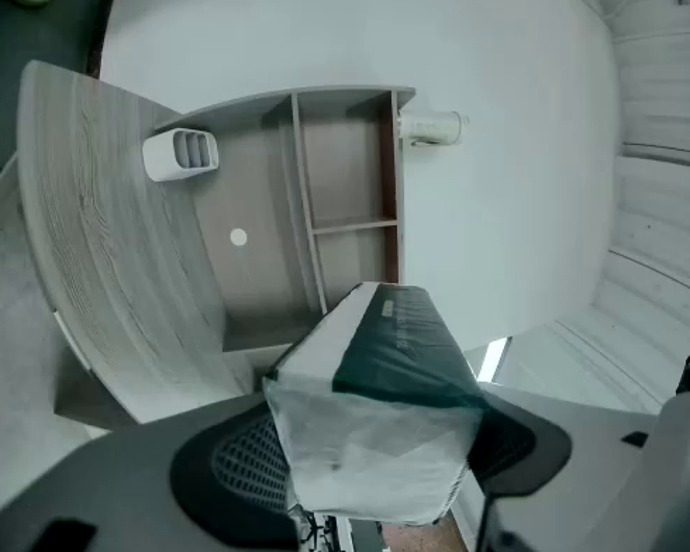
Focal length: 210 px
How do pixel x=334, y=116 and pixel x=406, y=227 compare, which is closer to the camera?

Pretty sure it's pixel x=334, y=116.

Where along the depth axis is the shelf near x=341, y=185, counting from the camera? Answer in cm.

It's 56.5 cm away.

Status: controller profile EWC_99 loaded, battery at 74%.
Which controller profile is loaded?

The loaded controller profile is EWC_99.

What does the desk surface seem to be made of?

It seems to be made of wood or a wood-look laminate with a visible grain.

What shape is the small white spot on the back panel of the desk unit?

The small white spot is round.

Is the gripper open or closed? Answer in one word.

Open

